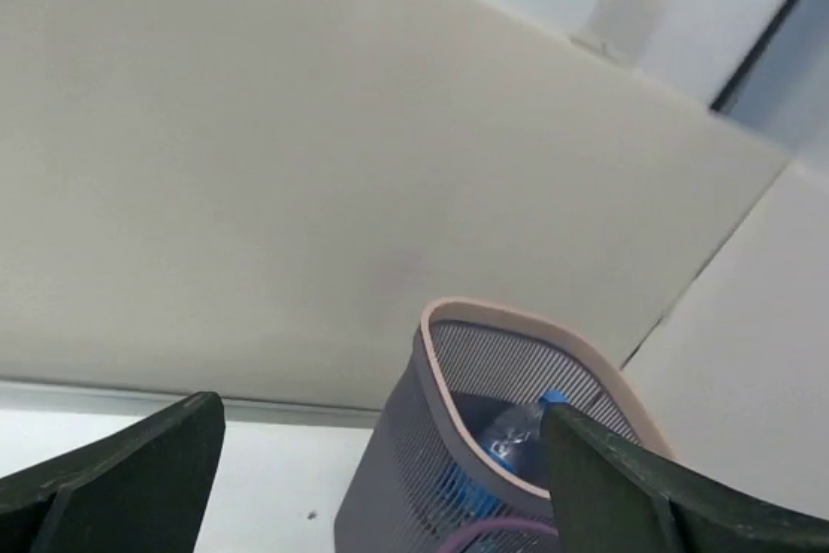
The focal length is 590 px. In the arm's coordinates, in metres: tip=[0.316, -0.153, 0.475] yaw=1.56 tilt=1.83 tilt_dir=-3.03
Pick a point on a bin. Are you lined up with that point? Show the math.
Bin: at (418, 492)
Where the gripper would land if lowered vertically: below the image
Offset right in the image: about 0.133 m
Offset up in the image: about 0.226 m
Image right, in the arm's axes = (cos(yaw), sin(yaw)) = (cos(1.56), sin(1.56)) = (0.011, 1.000)
Image up, in the arm's axes = (-sin(yaw), cos(yaw)) = (-1.000, 0.011)
Move = offset right * image right + offset up * image up = 0.133 * (0.011, 1.000) + 0.226 * (-1.000, 0.011) = (-0.225, 0.135) m
Target = tip + move = (0.316, -0.153) + (-0.225, 0.135) = (0.091, -0.018) m
Length of the move = sqrt((-0.225)^2 + 0.135^2) = 0.262 m
Lined up (within 0.02 m)? 0.262 >= 0.02, so no
